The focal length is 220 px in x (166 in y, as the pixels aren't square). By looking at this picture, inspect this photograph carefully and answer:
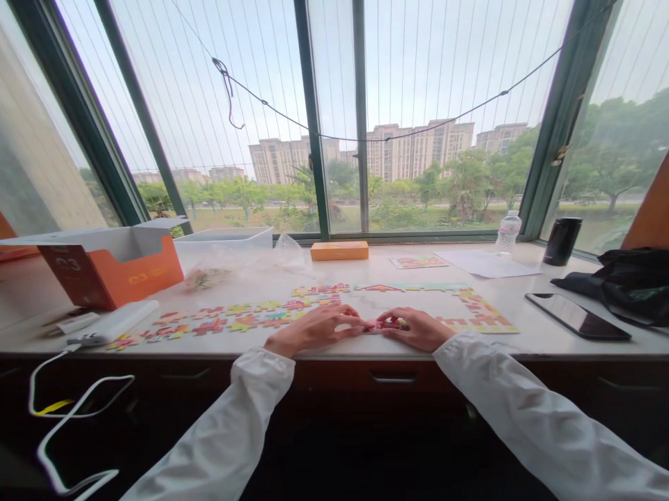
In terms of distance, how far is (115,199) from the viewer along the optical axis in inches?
43.02

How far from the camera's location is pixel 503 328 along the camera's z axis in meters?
0.405

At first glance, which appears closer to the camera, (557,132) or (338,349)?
(338,349)

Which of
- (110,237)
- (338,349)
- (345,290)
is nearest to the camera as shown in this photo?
(338,349)

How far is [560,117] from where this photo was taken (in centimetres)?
76.1

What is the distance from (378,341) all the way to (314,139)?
921 mm

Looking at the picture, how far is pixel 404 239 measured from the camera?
1085 mm

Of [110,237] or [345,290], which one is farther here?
[110,237]

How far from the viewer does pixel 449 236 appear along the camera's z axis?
3.382 ft

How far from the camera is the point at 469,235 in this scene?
1.042 m

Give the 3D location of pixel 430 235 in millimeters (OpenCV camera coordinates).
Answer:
(474, -96, 1054)

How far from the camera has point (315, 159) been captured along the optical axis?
0.893m

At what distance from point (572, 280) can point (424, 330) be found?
0.502m

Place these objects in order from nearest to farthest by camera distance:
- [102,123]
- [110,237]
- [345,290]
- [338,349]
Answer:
1. [338,349]
2. [345,290]
3. [110,237]
4. [102,123]

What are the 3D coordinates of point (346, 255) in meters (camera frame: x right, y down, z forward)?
(0.050, 0.022, 0.872)

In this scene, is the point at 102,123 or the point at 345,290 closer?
the point at 345,290

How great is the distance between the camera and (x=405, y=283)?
0.622m

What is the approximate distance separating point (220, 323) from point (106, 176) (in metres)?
1.124

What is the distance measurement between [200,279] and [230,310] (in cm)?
21.1

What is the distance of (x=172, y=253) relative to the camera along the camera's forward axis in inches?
27.85

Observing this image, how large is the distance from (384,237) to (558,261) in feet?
2.169

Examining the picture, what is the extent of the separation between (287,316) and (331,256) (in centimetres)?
41.6

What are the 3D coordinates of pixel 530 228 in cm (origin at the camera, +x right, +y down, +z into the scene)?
(93.7, -14.0, 98.1)
